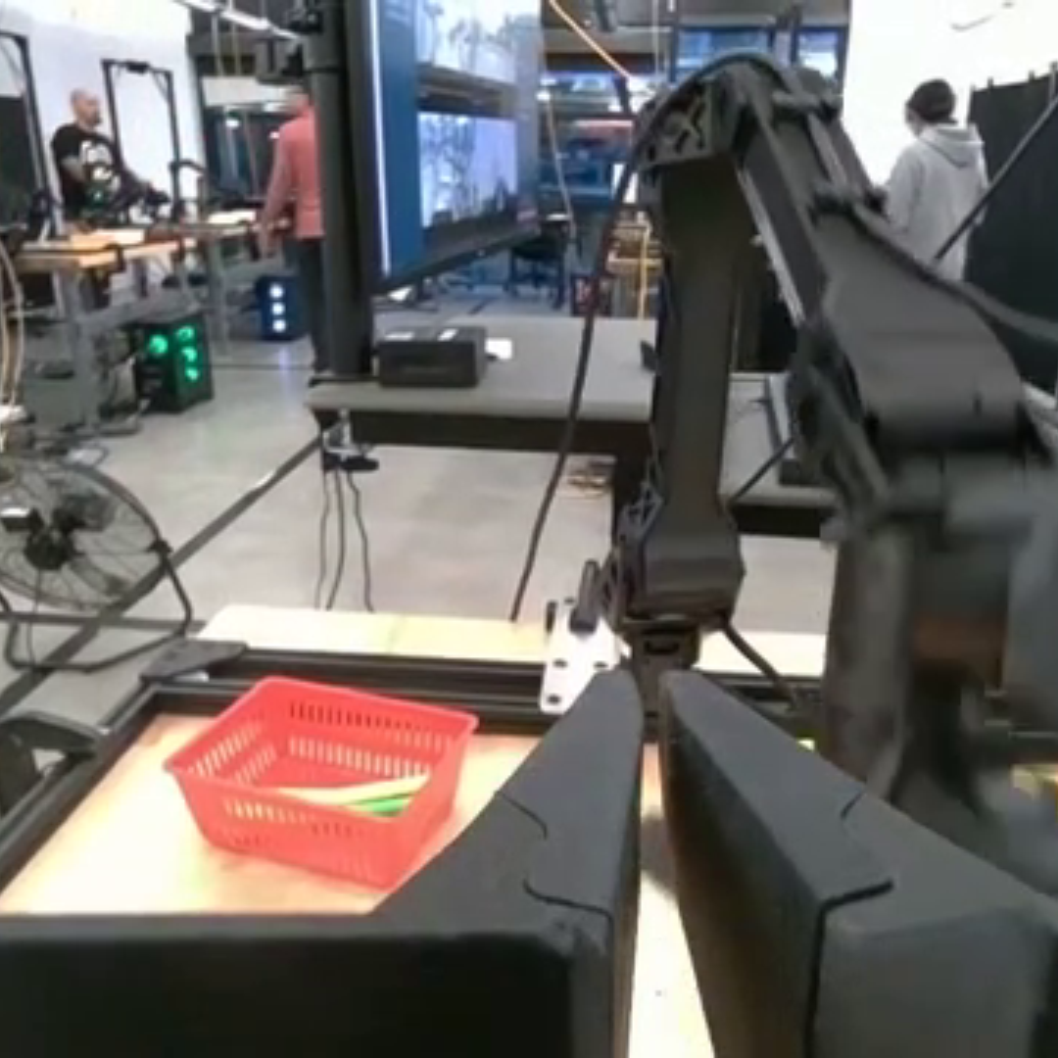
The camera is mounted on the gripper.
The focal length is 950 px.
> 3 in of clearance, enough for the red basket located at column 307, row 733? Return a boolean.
false
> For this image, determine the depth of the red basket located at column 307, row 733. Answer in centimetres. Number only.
62.8
